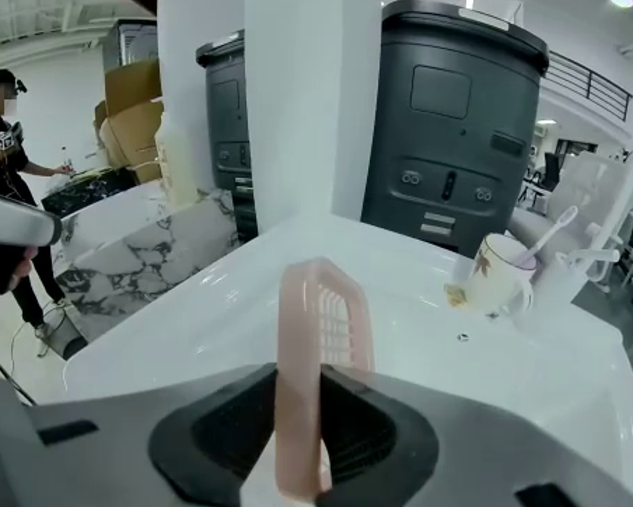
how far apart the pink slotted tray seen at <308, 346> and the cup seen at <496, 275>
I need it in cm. It comes to 25.9 cm.
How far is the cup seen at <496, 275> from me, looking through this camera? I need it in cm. Roughly 22.1 cm.
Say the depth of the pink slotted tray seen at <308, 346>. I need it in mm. The pink slotted tray seen at <308, 346> sits about 99 mm away.
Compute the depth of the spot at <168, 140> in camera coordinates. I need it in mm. I'd say 431 mm.
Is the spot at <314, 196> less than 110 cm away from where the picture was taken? yes
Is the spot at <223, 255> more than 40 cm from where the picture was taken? yes
